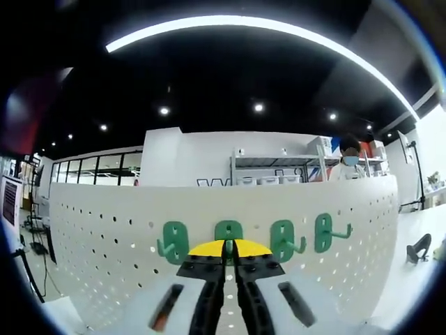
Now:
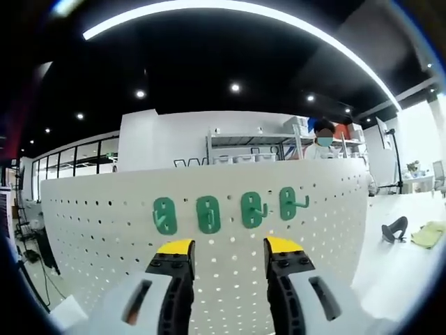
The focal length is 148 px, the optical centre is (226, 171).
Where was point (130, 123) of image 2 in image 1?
[154, 139]
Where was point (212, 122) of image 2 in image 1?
[236, 143]
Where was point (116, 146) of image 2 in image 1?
[139, 161]
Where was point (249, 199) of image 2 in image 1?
[280, 228]
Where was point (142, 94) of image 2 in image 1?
[166, 111]
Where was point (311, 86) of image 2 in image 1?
[332, 104]
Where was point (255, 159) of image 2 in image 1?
[279, 181]
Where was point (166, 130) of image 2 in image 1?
[190, 148]
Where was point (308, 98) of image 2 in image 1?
[330, 117]
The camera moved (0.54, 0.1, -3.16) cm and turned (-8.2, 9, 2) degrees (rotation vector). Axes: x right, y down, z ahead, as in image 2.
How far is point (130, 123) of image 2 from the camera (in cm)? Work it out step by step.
Match in image 1: (154, 139)
Lens distortion: too large to triangulate
Estimated depth ~ 222.0 cm
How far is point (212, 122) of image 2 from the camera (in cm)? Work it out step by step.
Match in image 1: (236, 143)
Lens distortion: small
Without the rotation = (236, 143) rotated by (8.2, -9, -2) degrees = (211, 120)
Shift in y = 120 - 122 = -2 px, too small to triangulate
Estimated depth ~ 271.0 cm
